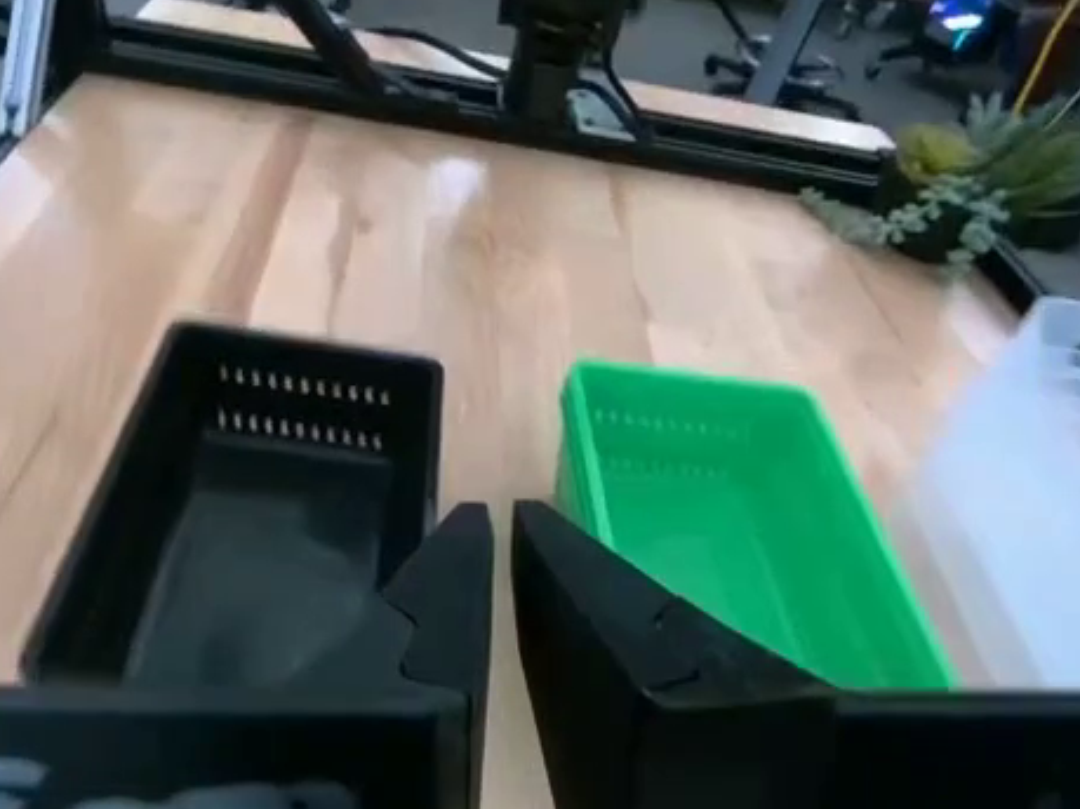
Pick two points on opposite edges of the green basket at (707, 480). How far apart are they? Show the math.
Actual size ≈ 13.9 cm
Edge pixels: (565, 390), (912, 593)
Apparent size = √((912 - 565)² + (593 - 390)²) = 402 px
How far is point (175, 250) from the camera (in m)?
0.443
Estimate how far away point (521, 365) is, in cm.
41.9
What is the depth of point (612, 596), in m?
0.076
